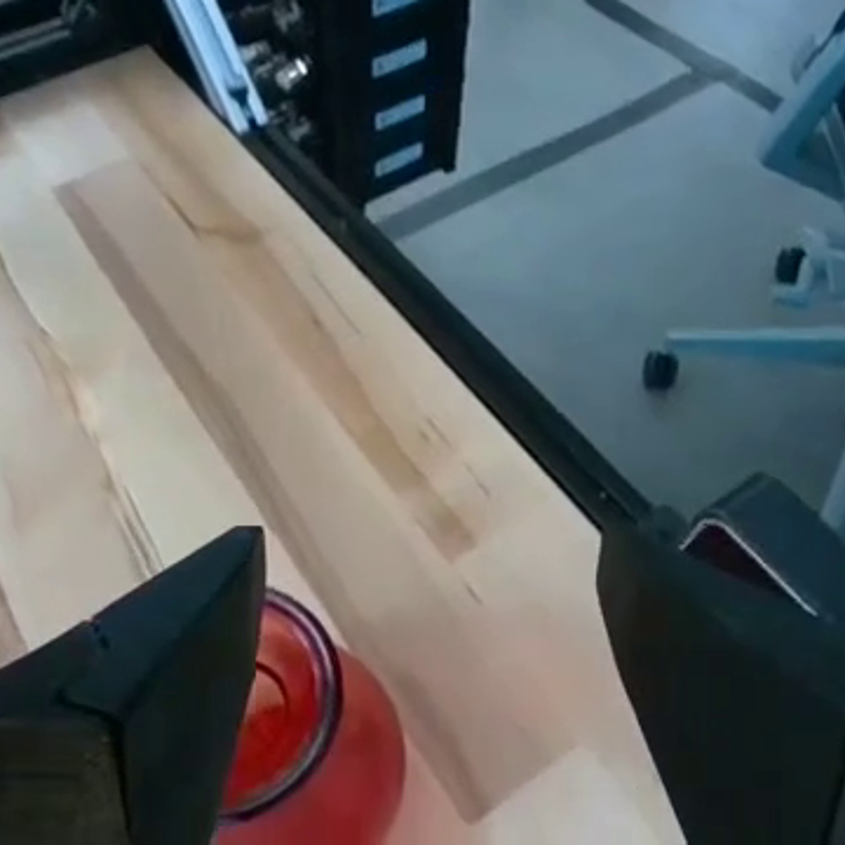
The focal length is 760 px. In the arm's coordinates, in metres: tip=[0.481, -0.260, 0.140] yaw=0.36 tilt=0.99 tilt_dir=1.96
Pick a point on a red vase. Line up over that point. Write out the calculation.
Red vase: at (299, 717)
Spot straight below the gripper: (433, 787)
Error right in the image ≈ -0.027 m
Error up in the image ≈ -0.008 m, after correcting for the viewing angle (in raw pixels, the point is above the landing spot)
Image right, in the arm's axes = (cos(yaw), sin(yaw)) = (cos(0.36), sin(0.36)) = (0.936, 0.352)
Image up, in the arm's axes = (-sin(yaw), cos(yaw)) = (-0.352, 0.936)
Move = error right × image right + error up × image up = -0.027 × (0.936, 0.352) + (-0.008) × (-0.352, 0.936) = (-0.022, -0.017) m
New position = tip + move = (0.481, -0.260) + (-0.022, -0.017) = (0.459, -0.277) m
Length of the move = √((-0.022)² + (-0.017)²) = 0.028 m
Already lined up (within 0.02 m)? 0.028 ≥ 0.02, so no
